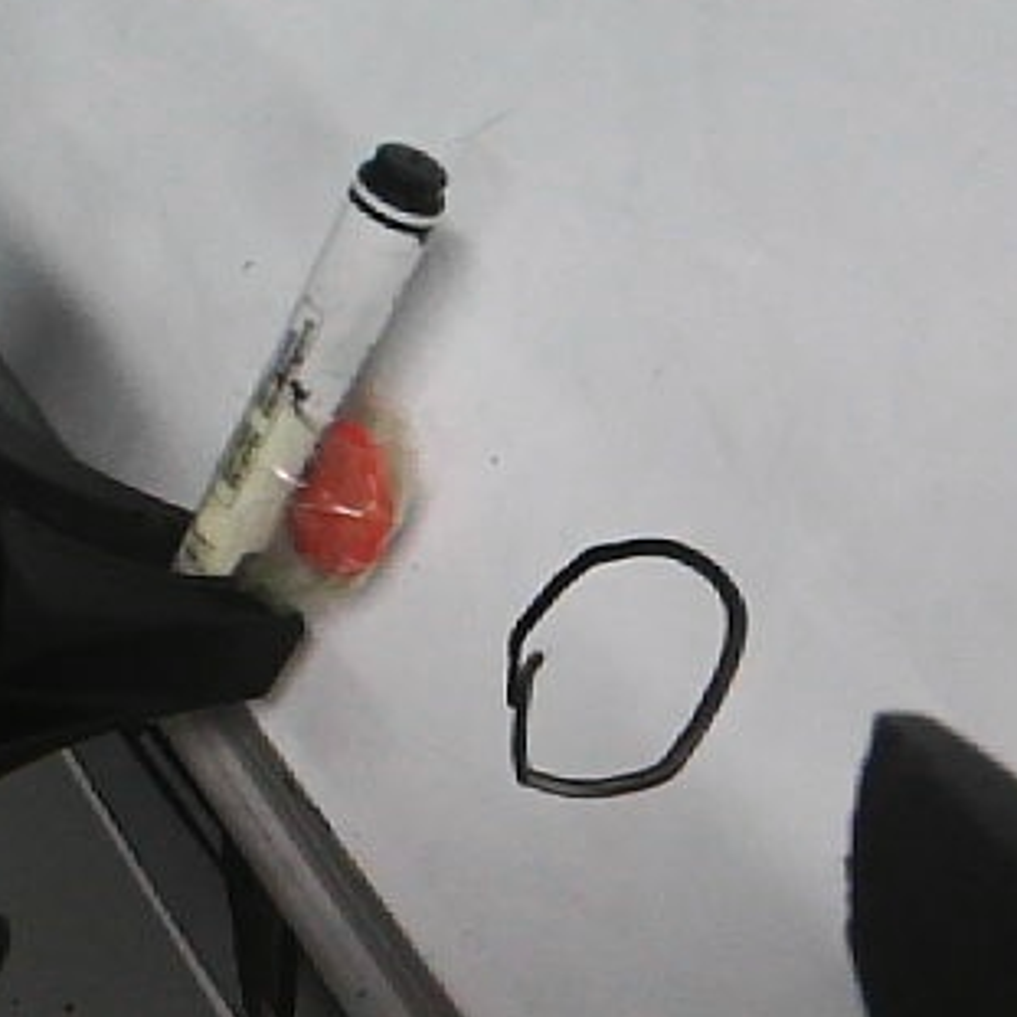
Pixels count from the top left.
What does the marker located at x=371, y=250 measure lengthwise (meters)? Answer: 0.084 meters
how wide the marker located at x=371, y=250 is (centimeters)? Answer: 1.4 centimeters
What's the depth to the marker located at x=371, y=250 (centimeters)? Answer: 25.6 centimeters
